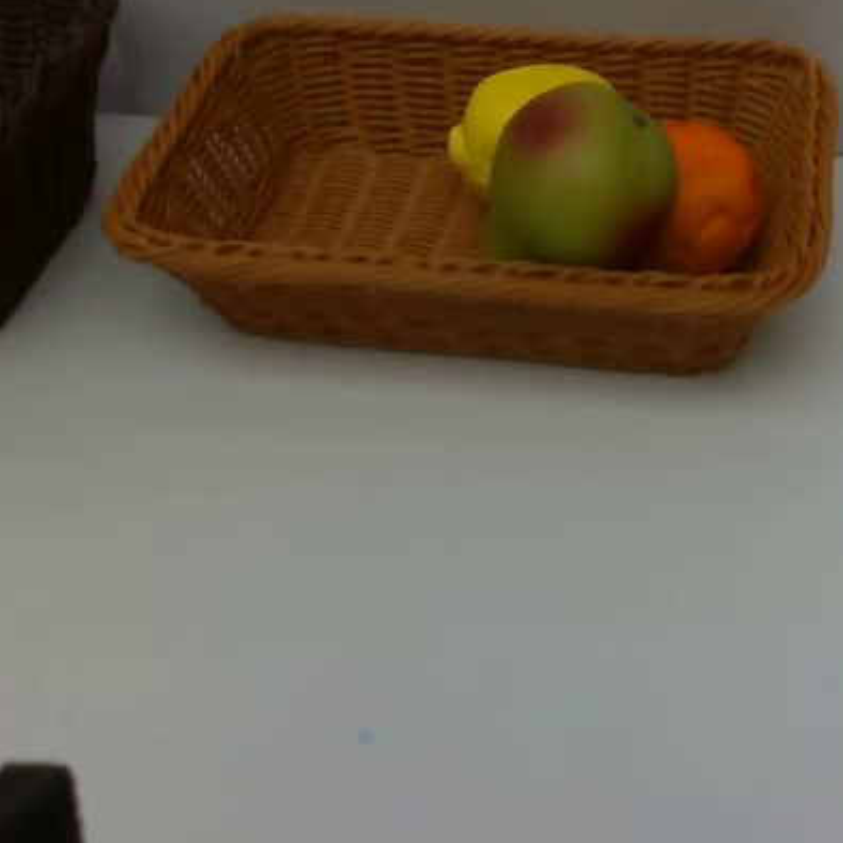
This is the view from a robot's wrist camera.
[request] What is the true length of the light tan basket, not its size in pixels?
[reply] approx. 30.2 cm
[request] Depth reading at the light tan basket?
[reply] approx. 56.2 cm
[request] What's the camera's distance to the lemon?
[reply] approx. 60.0 cm
